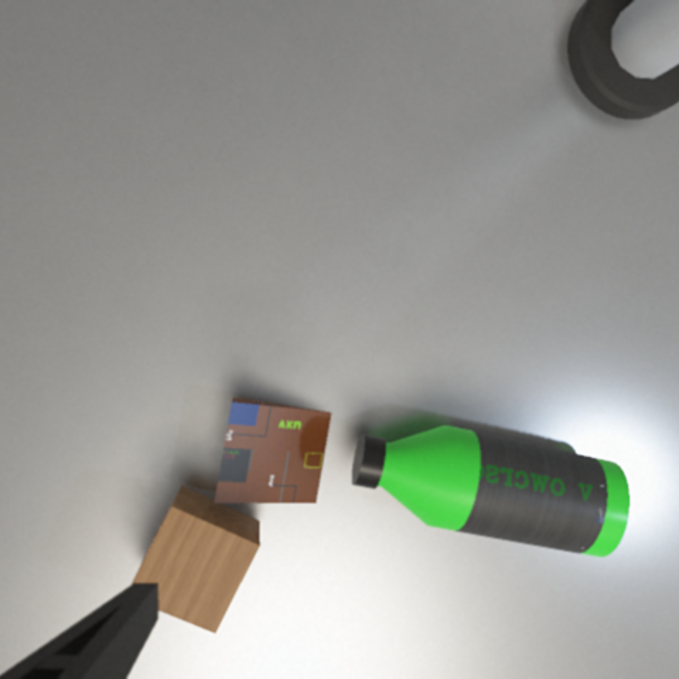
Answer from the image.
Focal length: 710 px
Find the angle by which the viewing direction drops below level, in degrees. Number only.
83
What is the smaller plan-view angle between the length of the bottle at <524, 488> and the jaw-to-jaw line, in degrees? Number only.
12
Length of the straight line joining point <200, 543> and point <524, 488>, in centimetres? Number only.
18.0
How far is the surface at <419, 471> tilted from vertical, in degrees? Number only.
60
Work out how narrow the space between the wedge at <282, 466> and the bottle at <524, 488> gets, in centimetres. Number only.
2.2
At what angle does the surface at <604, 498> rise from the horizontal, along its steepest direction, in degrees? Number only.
19
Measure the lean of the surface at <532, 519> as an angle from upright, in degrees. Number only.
70
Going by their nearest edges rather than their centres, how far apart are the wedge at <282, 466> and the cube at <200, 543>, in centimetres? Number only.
0.5
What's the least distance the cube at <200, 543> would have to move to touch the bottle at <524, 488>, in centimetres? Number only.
5.9
